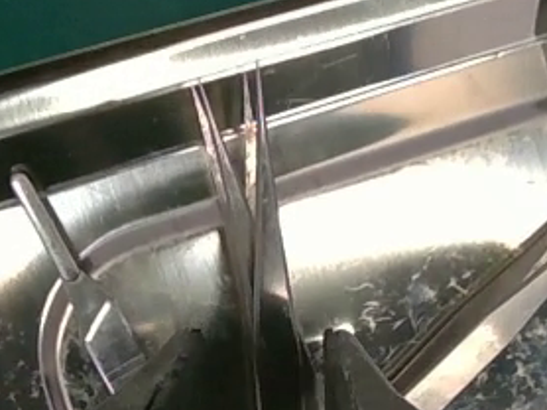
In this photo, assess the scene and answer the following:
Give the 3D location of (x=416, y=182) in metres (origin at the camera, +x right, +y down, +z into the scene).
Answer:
(0.031, -0.005, 0.168)

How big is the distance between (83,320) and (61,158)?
1.29 inches

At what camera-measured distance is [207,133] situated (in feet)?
0.531

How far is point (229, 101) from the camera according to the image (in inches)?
6.39

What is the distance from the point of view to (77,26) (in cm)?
16.1

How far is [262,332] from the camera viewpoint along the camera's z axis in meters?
0.154

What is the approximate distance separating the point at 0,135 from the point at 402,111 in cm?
8.4

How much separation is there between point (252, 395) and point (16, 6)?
9.3cm

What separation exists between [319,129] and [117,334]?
6.0 centimetres

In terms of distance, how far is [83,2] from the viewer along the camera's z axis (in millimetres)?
161

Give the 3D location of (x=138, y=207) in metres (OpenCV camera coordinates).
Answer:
(-0.028, 0.001, 0.159)

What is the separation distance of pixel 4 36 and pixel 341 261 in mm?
83

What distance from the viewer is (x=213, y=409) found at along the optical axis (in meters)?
0.158

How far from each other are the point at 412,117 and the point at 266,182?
36mm

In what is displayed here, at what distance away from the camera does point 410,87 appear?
0.554 ft

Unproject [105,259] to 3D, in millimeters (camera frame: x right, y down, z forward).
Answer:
(-34, 11, 158)

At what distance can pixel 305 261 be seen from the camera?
0.533ft

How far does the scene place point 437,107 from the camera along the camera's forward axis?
16.9 cm
